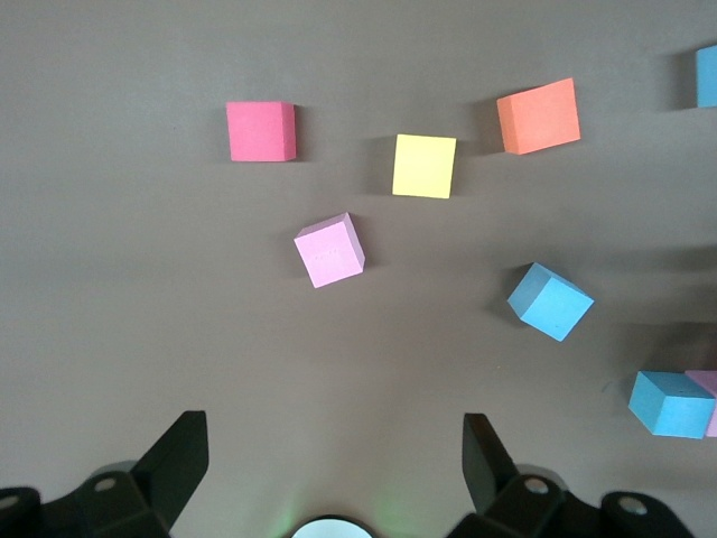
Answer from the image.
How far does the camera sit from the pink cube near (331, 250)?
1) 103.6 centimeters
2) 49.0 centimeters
2
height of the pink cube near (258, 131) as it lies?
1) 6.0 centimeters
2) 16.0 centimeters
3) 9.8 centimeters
1
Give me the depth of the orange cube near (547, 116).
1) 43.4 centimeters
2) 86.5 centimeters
1
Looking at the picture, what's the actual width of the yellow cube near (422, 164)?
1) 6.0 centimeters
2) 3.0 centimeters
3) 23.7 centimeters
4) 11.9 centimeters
1
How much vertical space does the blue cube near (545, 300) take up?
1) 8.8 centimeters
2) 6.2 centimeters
2
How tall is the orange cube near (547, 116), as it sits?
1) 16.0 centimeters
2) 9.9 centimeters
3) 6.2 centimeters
3
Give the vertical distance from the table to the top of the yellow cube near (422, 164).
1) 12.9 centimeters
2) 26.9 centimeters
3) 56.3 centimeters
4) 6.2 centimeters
4
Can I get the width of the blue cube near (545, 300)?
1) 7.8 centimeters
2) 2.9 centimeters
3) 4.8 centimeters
1
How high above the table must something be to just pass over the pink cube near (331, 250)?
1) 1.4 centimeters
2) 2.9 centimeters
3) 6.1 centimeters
3
